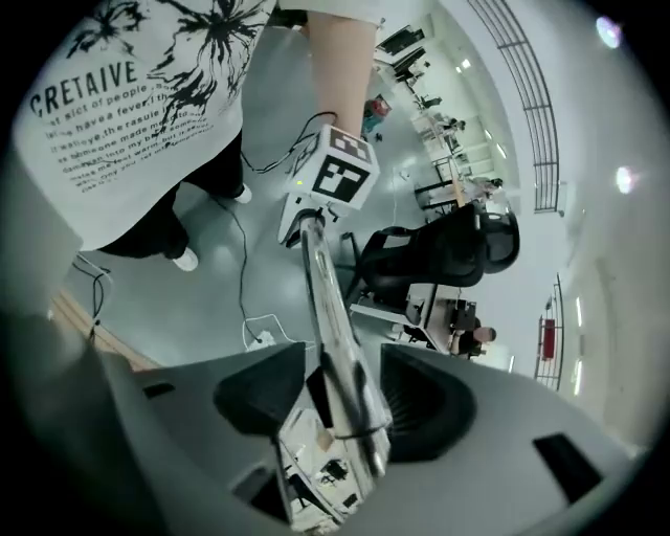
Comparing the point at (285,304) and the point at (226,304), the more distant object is the point at (285,304).
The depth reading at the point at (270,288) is 1026mm.
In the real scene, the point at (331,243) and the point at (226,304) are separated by 929mm, point to point.
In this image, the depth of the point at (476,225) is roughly 545mm.
